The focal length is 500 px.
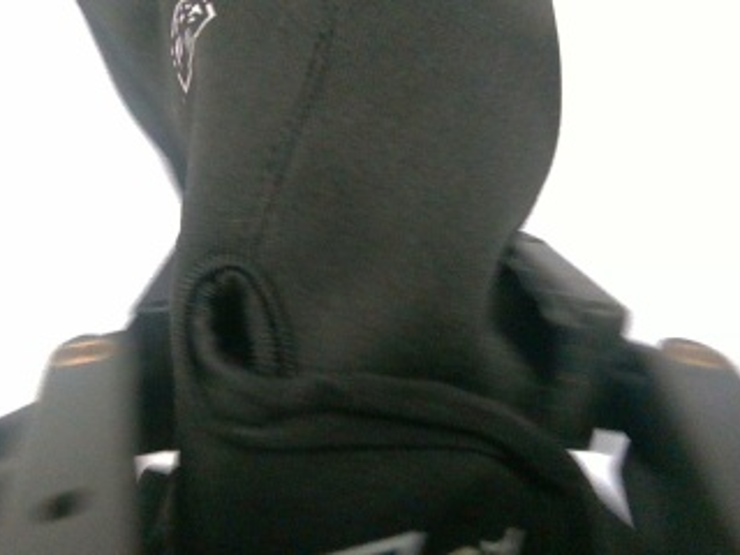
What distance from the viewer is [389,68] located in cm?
7.6

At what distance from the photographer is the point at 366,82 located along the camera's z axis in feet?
0.246

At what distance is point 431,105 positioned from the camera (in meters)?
0.077

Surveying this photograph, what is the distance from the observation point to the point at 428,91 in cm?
7.7

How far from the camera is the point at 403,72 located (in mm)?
76
